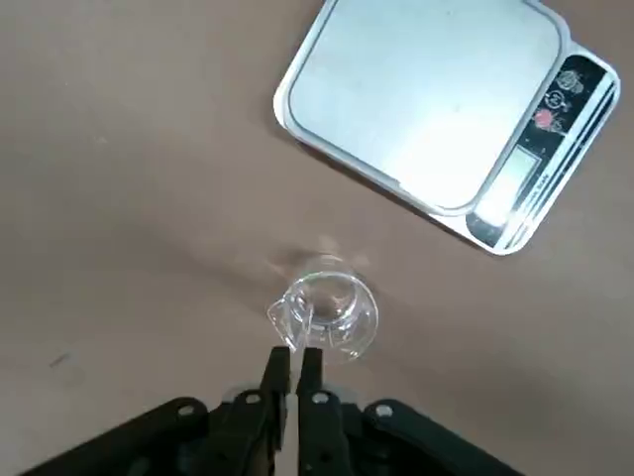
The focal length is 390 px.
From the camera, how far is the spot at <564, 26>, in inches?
9.3 in
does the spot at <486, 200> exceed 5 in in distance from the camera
yes
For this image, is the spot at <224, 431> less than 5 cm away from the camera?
no
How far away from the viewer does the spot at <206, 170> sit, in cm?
28.1 cm
